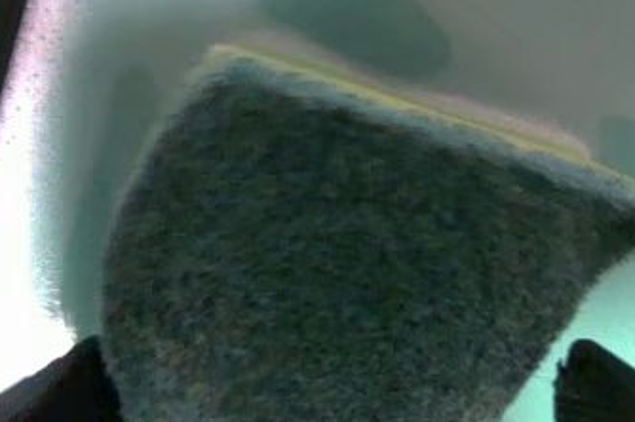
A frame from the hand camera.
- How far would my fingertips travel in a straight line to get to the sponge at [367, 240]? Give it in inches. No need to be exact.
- About 1 inch.
